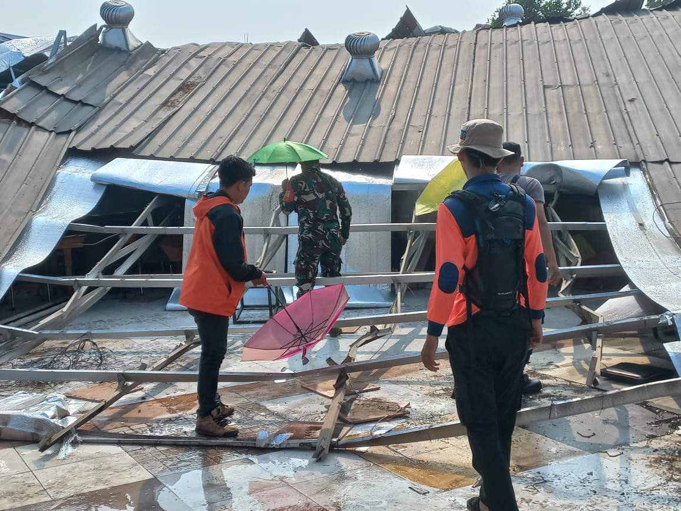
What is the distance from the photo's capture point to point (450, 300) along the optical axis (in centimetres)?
299

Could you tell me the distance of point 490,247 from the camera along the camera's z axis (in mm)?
3041

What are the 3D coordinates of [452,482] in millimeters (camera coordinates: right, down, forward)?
(621, 1255, 3730)

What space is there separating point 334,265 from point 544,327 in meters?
2.32

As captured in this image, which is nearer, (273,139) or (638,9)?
(273,139)

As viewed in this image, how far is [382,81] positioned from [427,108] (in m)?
1.56

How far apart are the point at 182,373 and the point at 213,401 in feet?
1.34

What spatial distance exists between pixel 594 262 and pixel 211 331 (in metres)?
6.06

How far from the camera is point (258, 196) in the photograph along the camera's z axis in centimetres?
900

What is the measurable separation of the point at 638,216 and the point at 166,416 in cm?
571

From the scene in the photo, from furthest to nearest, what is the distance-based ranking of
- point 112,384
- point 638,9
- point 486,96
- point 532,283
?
point 638,9
point 486,96
point 112,384
point 532,283

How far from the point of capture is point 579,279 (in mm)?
8914

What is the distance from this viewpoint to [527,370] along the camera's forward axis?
5793 mm

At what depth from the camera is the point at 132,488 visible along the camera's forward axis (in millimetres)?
3777

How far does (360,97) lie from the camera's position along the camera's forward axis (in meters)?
11.5

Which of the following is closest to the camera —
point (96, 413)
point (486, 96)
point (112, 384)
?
point (96, 413)

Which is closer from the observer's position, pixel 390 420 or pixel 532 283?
pixel 532 283

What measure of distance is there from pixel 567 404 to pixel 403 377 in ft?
7.02

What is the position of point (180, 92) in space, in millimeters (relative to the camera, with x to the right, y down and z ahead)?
(-2819, -2876, 11883)

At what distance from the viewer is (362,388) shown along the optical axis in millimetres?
5516

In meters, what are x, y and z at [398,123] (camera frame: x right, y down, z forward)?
(0.91, -2.06, 10.54)

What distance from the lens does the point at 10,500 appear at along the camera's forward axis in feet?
12.1

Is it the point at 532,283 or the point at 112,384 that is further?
the point at 112,384
